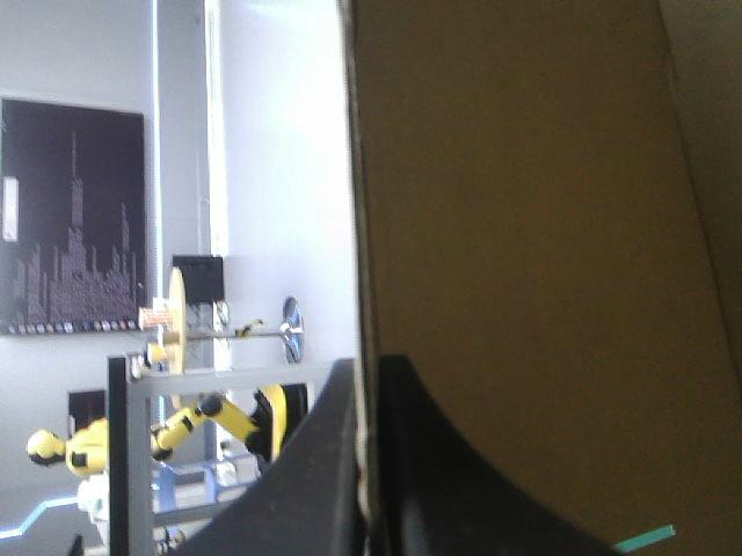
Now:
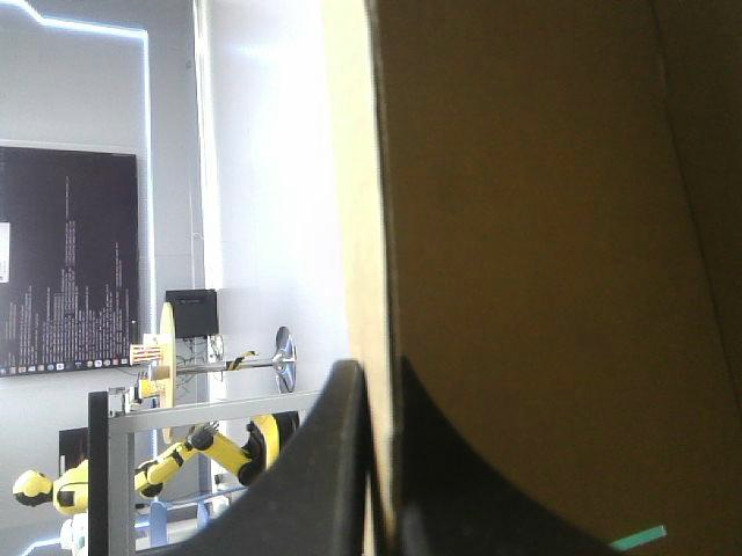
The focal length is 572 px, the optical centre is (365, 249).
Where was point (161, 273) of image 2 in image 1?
[168, 237]
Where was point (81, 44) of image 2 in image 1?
out of view
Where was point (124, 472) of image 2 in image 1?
[142, 437]
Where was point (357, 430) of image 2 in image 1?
on the gripper
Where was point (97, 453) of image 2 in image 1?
[117, 418]
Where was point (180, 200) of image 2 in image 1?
[187, 164]
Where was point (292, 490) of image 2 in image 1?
on the gripper
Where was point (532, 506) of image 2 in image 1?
on the gripper
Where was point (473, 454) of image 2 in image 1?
on the gripper
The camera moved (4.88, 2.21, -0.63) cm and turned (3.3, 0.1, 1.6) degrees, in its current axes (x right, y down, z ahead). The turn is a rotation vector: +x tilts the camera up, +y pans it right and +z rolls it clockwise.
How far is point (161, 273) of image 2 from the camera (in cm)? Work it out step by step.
Match in image 1: (168, 237)
Lens distortion: small
Corrected for the turn = (168, 237) rotated by (-3.3, -0.1, -1.6) degrees = (167, 275)
Disparity in x = 167 − 161 = 6 px, too small to triangulate
Depth by eye ≈ 510.6 cm
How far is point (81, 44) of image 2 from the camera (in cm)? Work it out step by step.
Match in image 1: out of view, so can't triangulate
Depth by eye ≈ 490.0 cm
